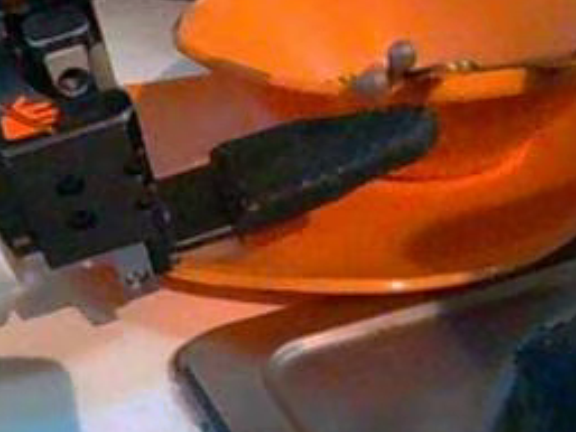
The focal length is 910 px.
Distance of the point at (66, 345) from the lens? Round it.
Around 29 centimeters
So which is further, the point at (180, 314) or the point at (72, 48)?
The point at (180, 314)
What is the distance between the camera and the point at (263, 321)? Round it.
Around 29 centimeters
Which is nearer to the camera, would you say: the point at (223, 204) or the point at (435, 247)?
The point at (223, 204)
